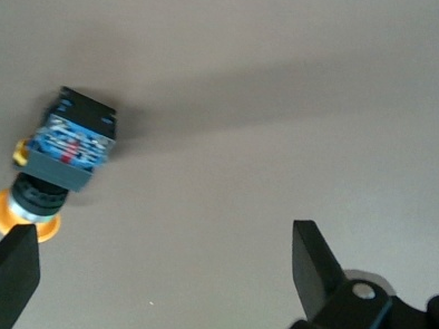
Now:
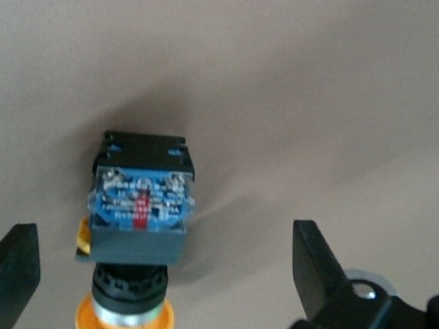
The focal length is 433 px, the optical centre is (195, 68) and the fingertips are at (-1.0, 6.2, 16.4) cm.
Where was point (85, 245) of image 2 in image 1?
[21, 159]
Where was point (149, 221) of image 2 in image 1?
[72, 160]
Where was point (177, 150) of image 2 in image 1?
[108, 119]
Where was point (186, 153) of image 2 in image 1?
[113, 123]
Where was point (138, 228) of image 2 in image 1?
[62, 161]
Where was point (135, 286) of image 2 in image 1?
[44, 196]
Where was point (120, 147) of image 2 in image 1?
[70, 103]
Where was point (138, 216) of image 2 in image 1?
[66, 154]
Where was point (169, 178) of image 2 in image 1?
[97, 138]
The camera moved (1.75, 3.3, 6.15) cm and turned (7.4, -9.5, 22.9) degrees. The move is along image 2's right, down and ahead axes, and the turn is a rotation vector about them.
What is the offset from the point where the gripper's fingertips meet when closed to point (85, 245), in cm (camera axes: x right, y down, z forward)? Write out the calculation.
Match in image 1: (21, 159)
Lens distortion: small
Without the rotation = (21, 159) rotated by (-7.4, 9.5, -22.9) degrees = (152, 260)
Disparity in x = 152 - 85 = 67 px
Pixels from centre = 152 - 195 = -43 px
Depth = (focal length * move right - pixels from centre * move ahead) / disparity = (433 * 1.75 - (-43) * 6.15) / 67 = (757.75 - (-264.45)) / 67 = 1022.2 / 67 = 15.3 cm
Right of the camera = (x - centre x) * depth / focal length = (85 - 195) * 15.3 / 433 = -3.9 cm
Down from the camera = (y - centre y) * depth / focal length = (245 - 68) * 15.3 / 433 = 6.3 cm
From the fingertips = (right, down, depth) - fingertips = (-3.9, 6.3, 15.3) - (-1.0, 6.2, 16.4) = (-2.9, 0.1, -1.1) cm
If I closed now, would that point be between the fingertips? maybe
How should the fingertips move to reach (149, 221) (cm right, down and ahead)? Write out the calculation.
Match in image 1: (72, 160)
Lens distortion: small
Without the rotation = (72, 160) rotated by (-7.4, 9.5, -22.9) degrees = (198, 244)
Disparity in x = 198 - 149 = 49 px
Pixels from centre = 198 - 195 = 3 px
Depth = (focal length * move right - pixels from centre * move ahead) / disparity = (433 * 1.75 - 3 * 6.15) / 49 = (757.75 - 18.45) / 49 = 739.3 / 49 = 15.1 cm
Right of the camera = (x - centre x) * depth / focal length = (149 - 195) * 15.1 / 433 = -1.6 cm
Down from the camera = (y - centre y) * depth / focal length = (221 - 68) * 15.1 / 433 = 5.3 cm
From the fingertips = (right, down, depth) - fingertips = (-1.6, 5.3, 15.1) - (-1.0, 6.2, 16.4) = (-0.6, -0.9, -1.3) cm
If I closed now, would that point be between the fingertips? yes
